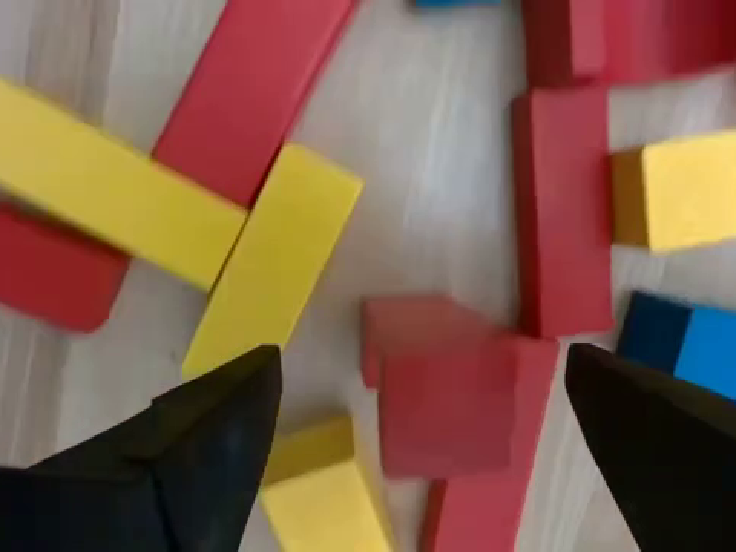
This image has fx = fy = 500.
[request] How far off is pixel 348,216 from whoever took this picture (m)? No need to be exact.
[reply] about 0.16 m
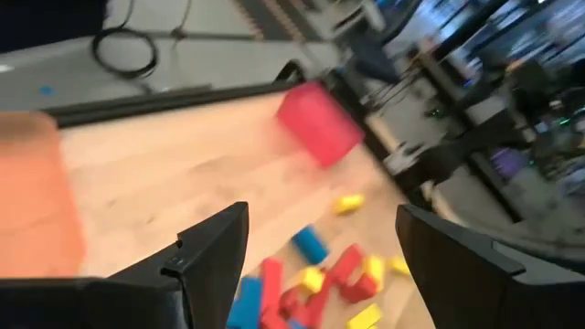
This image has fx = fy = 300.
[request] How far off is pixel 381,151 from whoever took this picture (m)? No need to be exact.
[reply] about 0.83 m
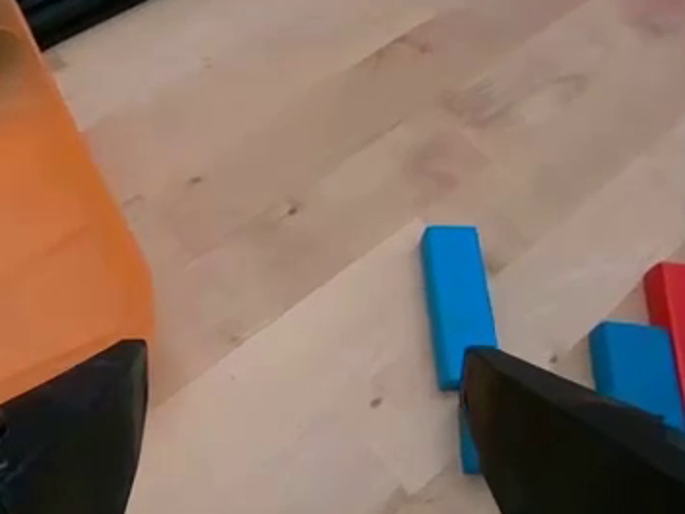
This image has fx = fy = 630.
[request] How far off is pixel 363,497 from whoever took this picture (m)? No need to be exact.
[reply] about 0.25 m
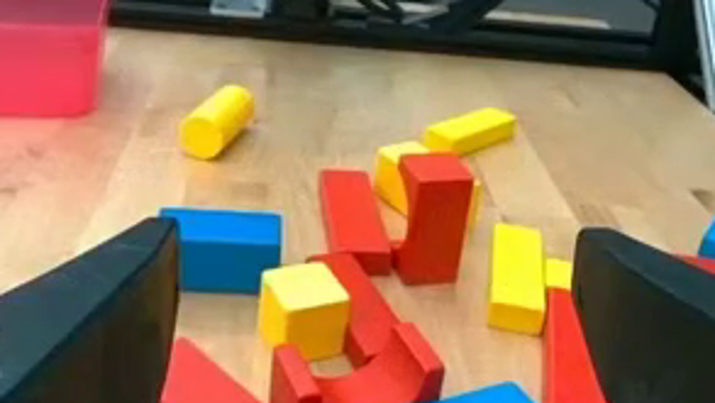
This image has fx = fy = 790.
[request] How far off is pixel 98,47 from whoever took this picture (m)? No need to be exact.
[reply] about 0.52 m
